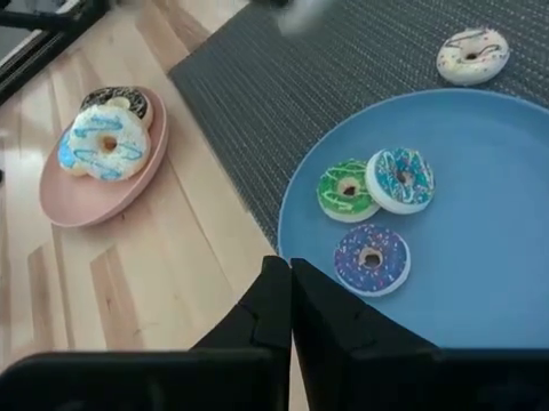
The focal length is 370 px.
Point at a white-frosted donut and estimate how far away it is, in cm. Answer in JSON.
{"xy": [474, 55], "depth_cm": 27.8}
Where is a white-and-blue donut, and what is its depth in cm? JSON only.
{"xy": [400, 176], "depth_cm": 24.9}
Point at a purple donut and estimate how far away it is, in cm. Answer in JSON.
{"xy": [372, 250], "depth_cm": 24.6}
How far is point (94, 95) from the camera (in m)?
0.43
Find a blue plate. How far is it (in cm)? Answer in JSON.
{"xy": [509, 287], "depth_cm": 21.5}
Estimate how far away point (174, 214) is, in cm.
37.2
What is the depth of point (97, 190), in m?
0.43
